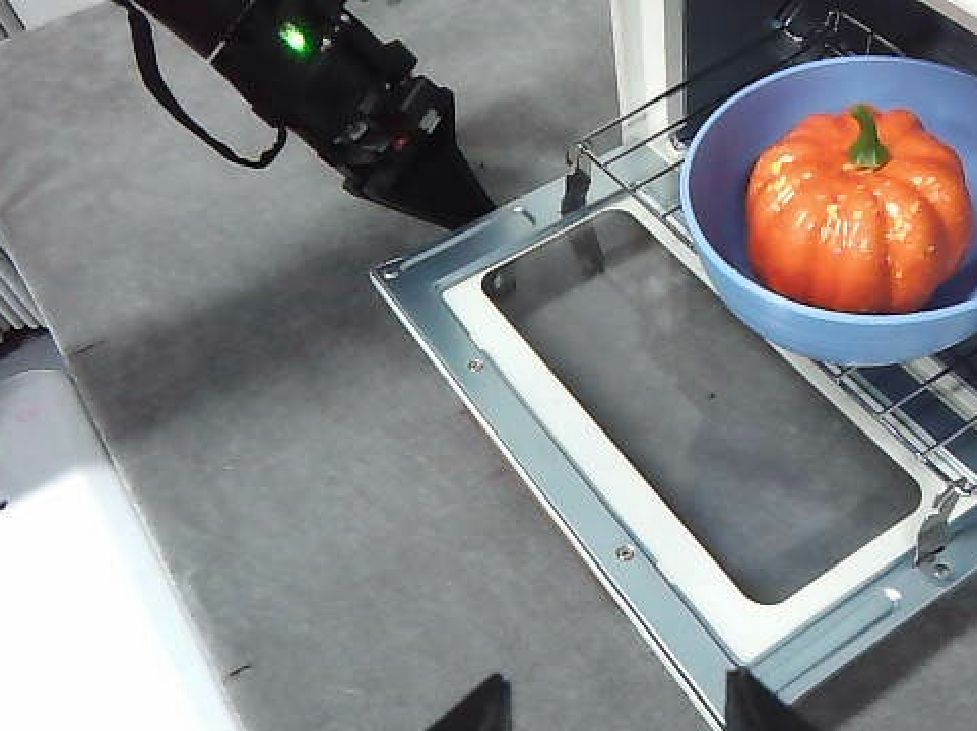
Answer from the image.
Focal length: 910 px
Q1. Does the right side of the frame lie nearer to the orange pumpkin than the left side does?
Options: no | yes
A1. yes

Q2. Which side edge of the image, right or left, would the orange pumpkin reach first if pushed sideways along the shortest route out?
Options: left | right
A2. right

